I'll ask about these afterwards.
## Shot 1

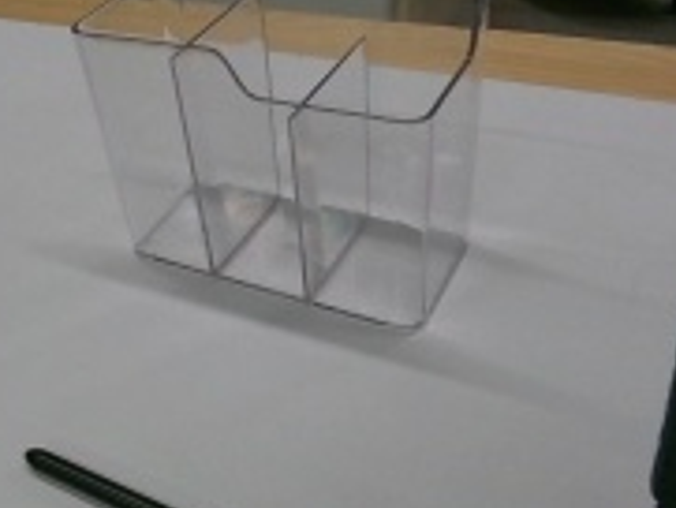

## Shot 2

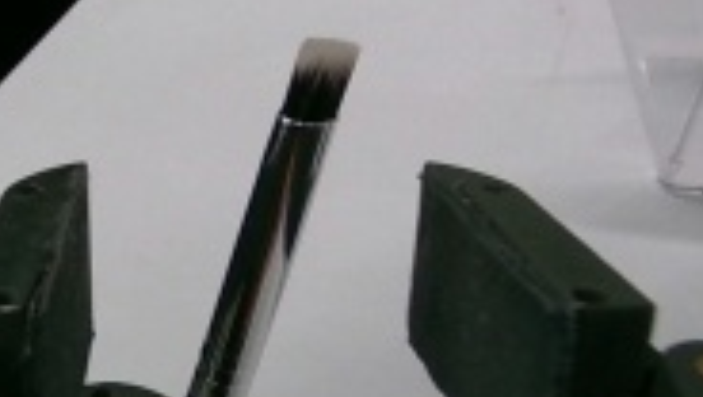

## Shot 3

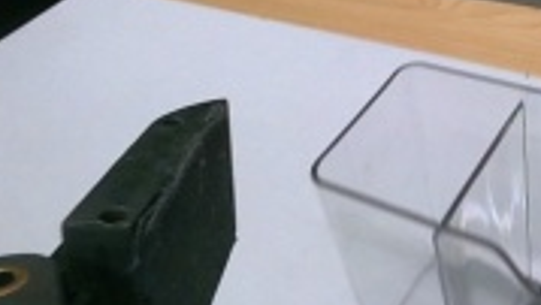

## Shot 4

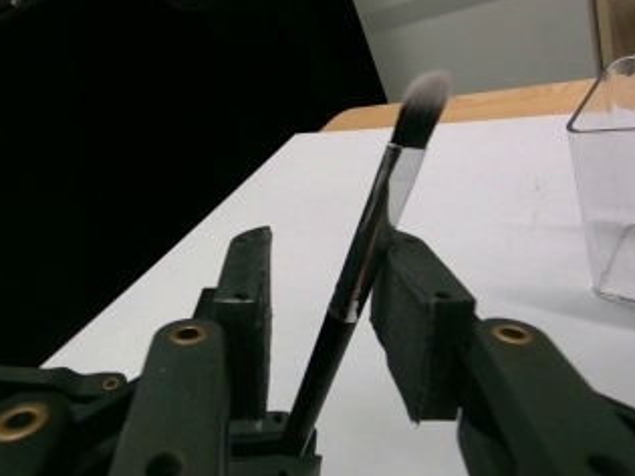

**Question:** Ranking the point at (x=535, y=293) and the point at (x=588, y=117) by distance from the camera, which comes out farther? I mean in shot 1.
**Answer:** the point at (x=588, y=117)

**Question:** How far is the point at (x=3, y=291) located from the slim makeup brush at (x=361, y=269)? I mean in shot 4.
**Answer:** 1206 mm

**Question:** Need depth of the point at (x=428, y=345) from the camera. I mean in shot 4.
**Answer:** 74 mm

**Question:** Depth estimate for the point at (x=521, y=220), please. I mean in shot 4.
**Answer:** 302 mm

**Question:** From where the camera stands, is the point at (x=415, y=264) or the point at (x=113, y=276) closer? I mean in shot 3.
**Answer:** the point at (x=113, y=276)

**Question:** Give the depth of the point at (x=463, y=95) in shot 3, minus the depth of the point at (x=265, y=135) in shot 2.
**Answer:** -148 mm

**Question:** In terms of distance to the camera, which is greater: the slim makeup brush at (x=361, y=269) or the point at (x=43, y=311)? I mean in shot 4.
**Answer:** the point at (x=43, y=311)

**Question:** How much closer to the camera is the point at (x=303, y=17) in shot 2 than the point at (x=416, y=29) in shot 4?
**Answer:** 1080 mm

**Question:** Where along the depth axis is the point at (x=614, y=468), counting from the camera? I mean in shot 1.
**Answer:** 247 mm

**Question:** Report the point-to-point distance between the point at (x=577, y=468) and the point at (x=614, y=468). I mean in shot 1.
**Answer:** 10 mm

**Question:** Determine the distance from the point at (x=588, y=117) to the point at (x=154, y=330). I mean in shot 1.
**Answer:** 222 mm

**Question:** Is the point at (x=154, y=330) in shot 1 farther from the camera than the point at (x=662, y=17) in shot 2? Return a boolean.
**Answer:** true

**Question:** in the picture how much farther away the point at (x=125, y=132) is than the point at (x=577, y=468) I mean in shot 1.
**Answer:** 42 mm

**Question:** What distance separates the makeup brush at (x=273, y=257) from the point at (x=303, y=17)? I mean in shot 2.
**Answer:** 335 mm

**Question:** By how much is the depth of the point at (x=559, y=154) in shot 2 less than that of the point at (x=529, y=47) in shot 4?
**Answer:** 1055 mm

